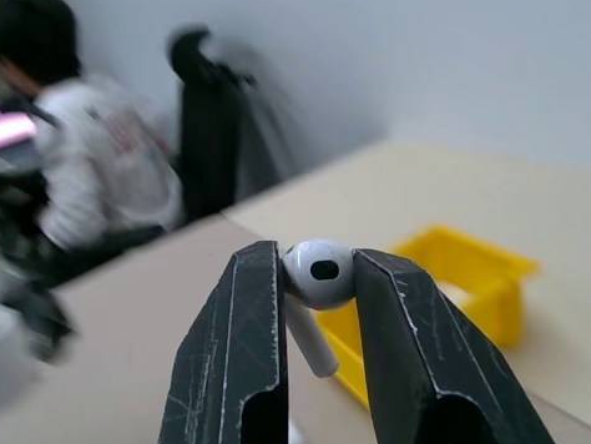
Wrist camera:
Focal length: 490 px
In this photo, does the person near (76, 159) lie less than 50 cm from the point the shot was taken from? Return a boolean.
False

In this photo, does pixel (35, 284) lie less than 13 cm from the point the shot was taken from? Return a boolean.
False

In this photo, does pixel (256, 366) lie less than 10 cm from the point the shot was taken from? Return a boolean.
True

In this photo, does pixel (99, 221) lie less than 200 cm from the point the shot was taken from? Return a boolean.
True

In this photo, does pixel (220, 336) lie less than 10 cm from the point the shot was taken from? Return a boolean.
True

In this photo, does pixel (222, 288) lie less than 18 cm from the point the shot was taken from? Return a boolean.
True

